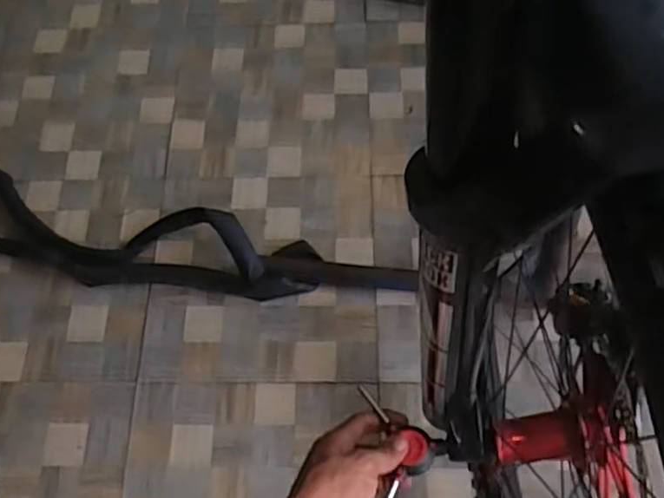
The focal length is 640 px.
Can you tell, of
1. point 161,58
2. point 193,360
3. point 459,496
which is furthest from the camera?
point 161,58

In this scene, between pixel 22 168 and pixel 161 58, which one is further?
pixel 161 58

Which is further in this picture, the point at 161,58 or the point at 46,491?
the point at 161,58

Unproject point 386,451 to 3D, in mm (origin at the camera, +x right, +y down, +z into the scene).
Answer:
(45, 169, 535)

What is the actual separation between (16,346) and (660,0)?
43.17 inches

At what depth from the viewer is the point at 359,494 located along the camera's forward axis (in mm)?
494

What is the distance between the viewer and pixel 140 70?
1.35 m

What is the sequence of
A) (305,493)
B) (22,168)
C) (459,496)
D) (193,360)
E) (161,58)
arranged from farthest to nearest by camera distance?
(161,58) → (22,168) → (193,360) → (459,496) → (305,493)

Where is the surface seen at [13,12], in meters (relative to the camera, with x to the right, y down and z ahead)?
(-0.721, -0.535, 1.426)

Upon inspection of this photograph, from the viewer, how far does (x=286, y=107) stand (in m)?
1.29

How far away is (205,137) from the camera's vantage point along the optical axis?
127.3 cm

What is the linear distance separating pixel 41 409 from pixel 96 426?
0.10 meters

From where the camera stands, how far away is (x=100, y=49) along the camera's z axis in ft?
4.53

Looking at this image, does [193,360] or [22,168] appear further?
[22,168]

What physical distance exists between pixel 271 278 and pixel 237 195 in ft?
0.66

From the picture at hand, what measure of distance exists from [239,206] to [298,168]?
0.14 meters

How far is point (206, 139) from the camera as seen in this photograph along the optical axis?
1271 mm

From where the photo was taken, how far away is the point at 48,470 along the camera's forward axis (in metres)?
0.99

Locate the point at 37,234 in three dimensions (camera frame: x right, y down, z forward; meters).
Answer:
(-0.546, -0.027, 1.170)

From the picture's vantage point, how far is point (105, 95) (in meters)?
1.32

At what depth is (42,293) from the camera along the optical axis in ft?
3.71

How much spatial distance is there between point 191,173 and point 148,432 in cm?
49.7

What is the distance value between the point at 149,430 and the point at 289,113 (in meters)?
0.66
